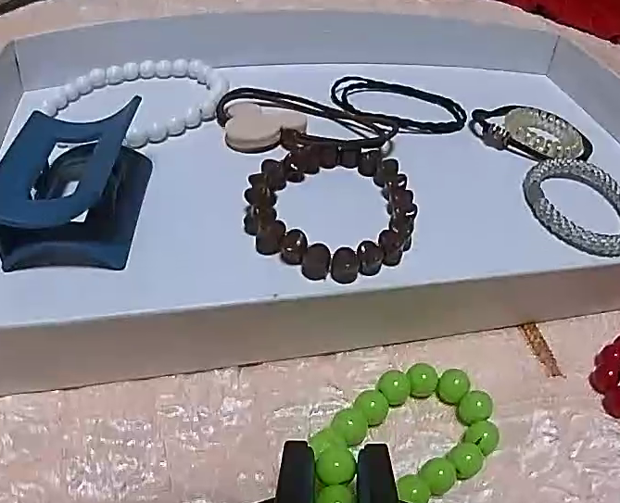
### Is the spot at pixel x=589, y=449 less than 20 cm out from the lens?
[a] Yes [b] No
[a] Yes

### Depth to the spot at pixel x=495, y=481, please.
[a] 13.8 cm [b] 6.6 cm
[a] 13.8 cm

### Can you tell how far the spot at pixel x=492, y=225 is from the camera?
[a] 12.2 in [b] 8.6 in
[b] 8.6 in

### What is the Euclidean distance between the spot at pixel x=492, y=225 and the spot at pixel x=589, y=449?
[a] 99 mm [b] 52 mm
[a] 99 mm

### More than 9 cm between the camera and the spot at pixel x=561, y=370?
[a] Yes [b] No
[a] Yes

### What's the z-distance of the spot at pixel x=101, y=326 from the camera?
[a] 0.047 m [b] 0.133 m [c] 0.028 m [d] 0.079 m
[b] 0.133 m

